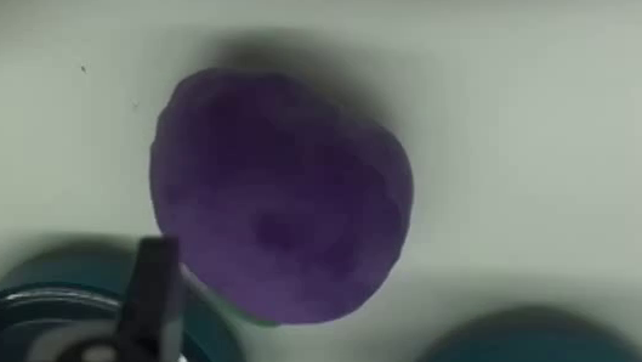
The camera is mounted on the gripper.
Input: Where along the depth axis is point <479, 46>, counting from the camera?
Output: 28.0 cm
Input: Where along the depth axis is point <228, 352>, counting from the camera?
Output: 31.9 cm
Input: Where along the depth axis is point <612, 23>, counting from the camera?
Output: 27.5 cm
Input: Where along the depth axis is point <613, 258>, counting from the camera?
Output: 30.7 cm
